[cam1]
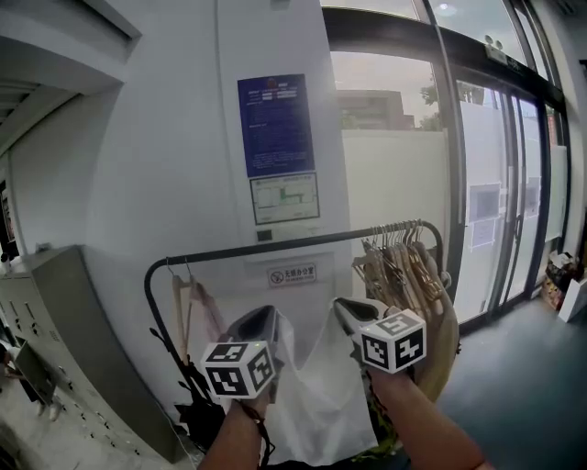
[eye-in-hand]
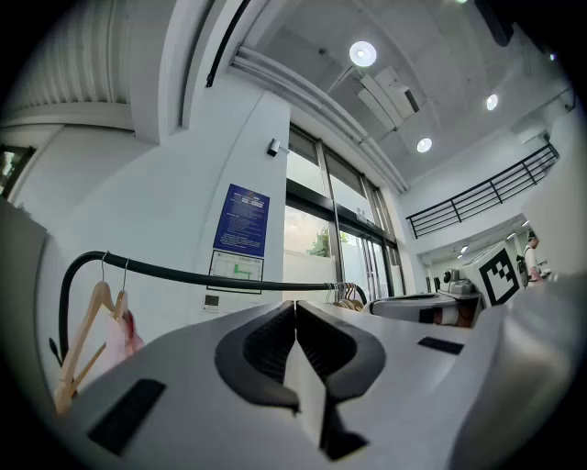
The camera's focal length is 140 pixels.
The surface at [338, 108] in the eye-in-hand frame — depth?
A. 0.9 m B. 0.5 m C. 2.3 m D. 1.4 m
C.
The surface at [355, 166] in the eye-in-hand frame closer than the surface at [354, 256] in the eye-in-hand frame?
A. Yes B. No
B.
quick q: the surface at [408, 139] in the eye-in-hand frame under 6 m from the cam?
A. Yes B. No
A.
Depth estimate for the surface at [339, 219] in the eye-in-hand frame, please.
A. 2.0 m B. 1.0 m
A.
